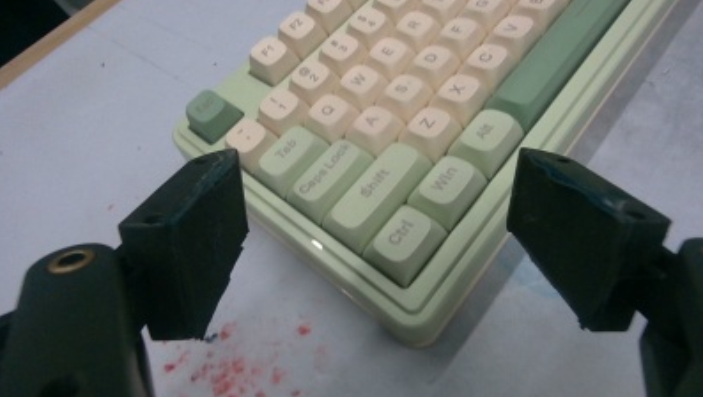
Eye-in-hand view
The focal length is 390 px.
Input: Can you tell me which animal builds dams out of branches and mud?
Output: The beaver
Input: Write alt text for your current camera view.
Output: A green and cream keyboard on a pale surface, seen between two dark gripper fingers.
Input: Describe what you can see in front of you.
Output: A keyboard with a pale green case and a mix of cream and green keys sits on a whitish surface. Two dark gripper fingers reach in from the left and right sides of the view. There are some red marks on the surface near the bottom.
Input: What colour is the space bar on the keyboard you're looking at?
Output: Green
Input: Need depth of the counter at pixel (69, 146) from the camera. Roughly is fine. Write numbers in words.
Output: Twenty-four centimetres.
